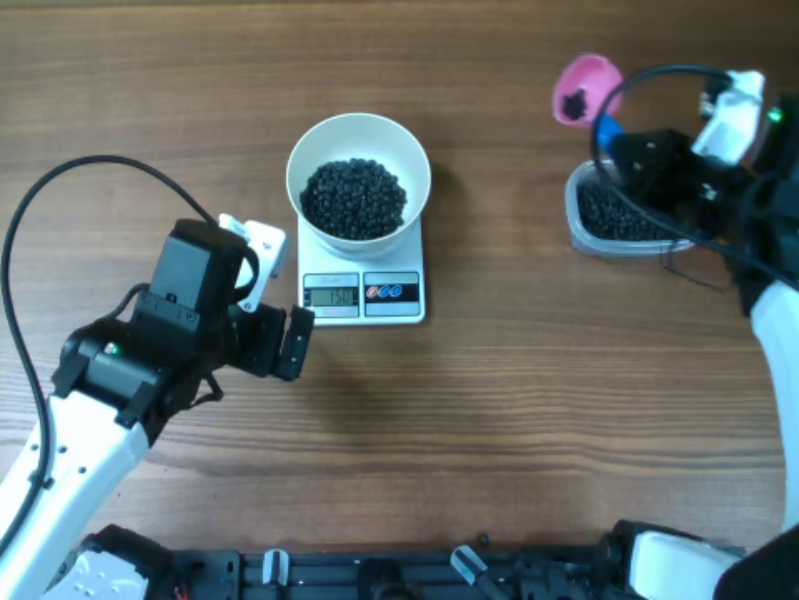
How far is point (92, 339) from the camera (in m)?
0.512
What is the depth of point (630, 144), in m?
0.726
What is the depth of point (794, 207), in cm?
56.3
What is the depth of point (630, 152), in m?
0.742
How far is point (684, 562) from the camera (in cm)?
58.7
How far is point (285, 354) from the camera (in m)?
0.686
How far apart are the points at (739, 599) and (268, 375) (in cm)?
39.3
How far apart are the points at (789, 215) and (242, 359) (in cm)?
45.3
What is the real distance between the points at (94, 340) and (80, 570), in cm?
24.5
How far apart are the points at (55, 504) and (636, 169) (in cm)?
58.9
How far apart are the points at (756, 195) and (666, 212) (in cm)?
8.7
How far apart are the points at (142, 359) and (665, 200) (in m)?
0.467
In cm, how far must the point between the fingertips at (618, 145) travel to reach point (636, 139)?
3.2
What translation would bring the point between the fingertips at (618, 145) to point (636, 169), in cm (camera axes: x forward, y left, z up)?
-1.8, -1.1, -2.6
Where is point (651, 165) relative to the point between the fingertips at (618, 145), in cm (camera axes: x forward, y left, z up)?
-6.8, -0.5, -3.2
